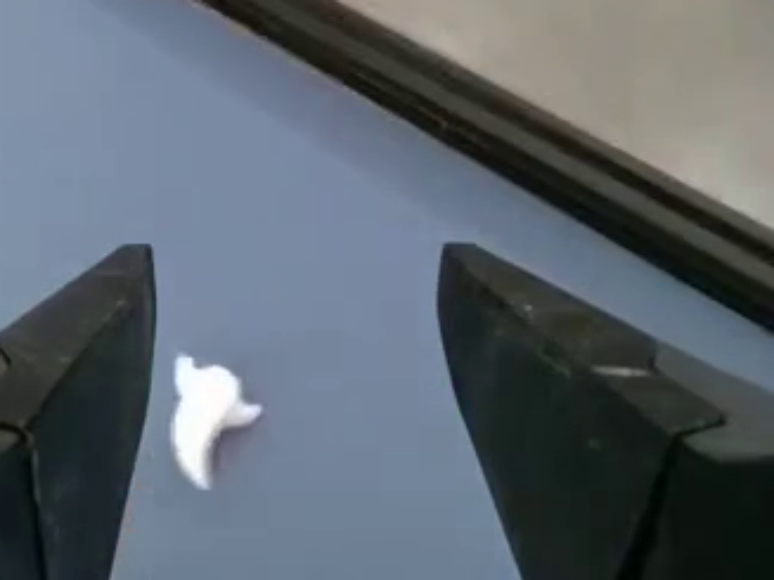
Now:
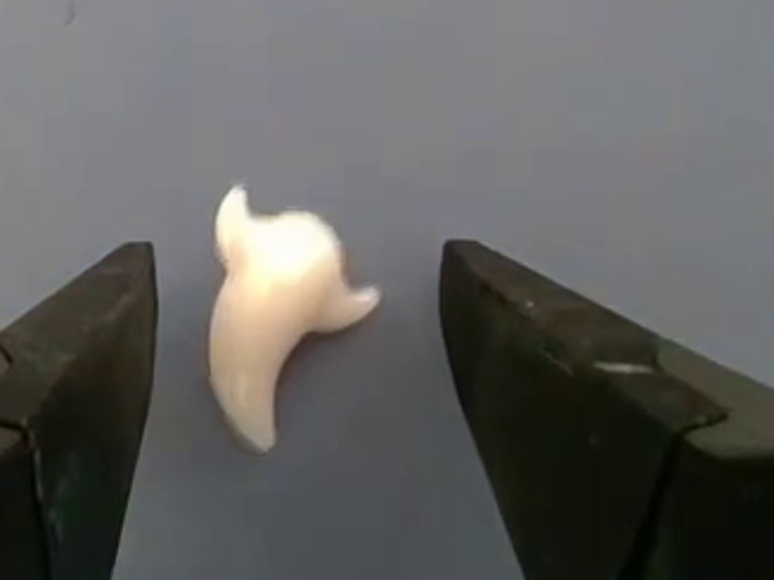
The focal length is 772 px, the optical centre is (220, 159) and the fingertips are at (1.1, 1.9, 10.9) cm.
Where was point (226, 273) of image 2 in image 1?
[179, 398]
